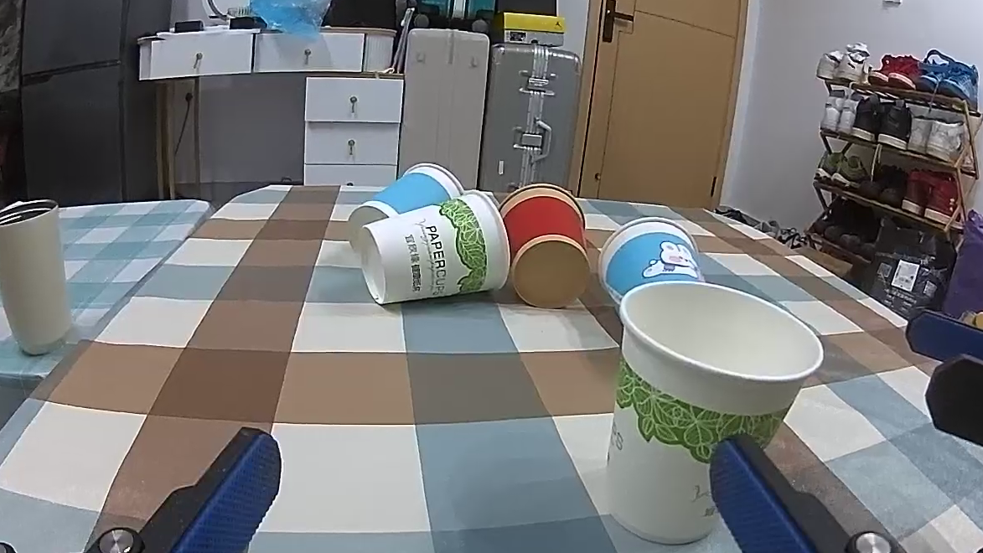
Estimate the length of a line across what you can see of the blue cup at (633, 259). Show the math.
Real size ≈ 7.4 cm
Opposite edges: (599, 268), (695, 243)
Size in pixels = √((695 - 599)² + (268 - 243)²) = 99 px
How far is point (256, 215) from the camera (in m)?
0.601
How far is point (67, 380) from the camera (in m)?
0.252
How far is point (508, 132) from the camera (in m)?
2.789
